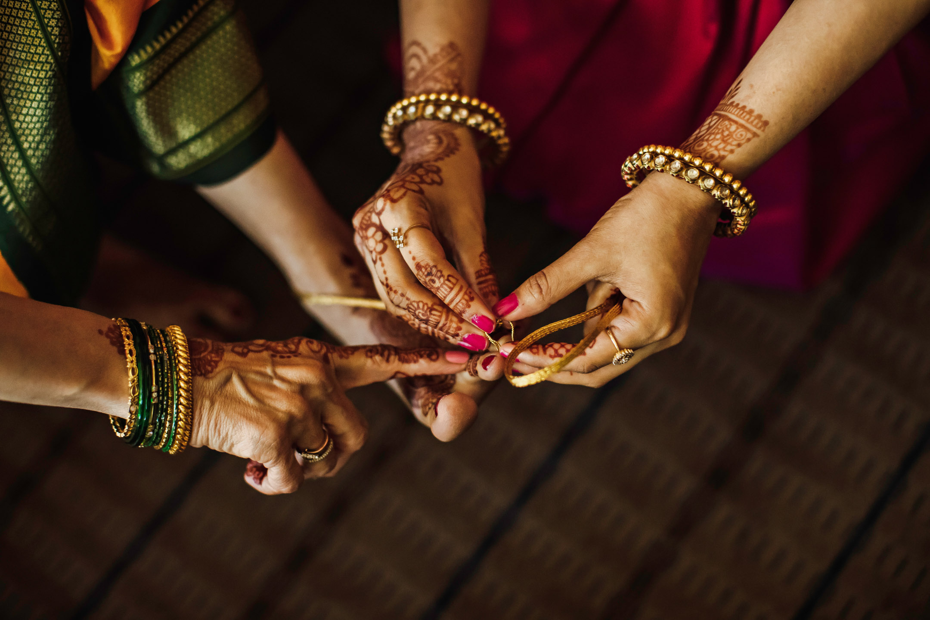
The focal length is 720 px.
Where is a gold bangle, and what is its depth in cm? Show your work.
Position in the image: (699, 178)
Opposite edges: (637, 150), (754, 215)
Span in pixels = √((754 - 637)² + (215 - 150)²) = 134 px
True span ≈ 6.9 cm
Distance = focal length × true span / span in pixels = 720 × 6.9 / 134 = 37.1 cm
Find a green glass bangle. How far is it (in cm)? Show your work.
Position in the image: (141, 384)
Opposite edges: (137, 320), (141, 444)
Span in pixels = √((141 - 137)² + (444 - 320)²) = 124 px
True span ≈ 6.0 cm
Distance = focal length × true span / span in pixels = 720 × 6.0 / 124 = 34.8 cm
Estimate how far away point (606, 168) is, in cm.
50.1
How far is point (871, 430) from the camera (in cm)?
51.8
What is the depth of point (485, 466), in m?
0.53
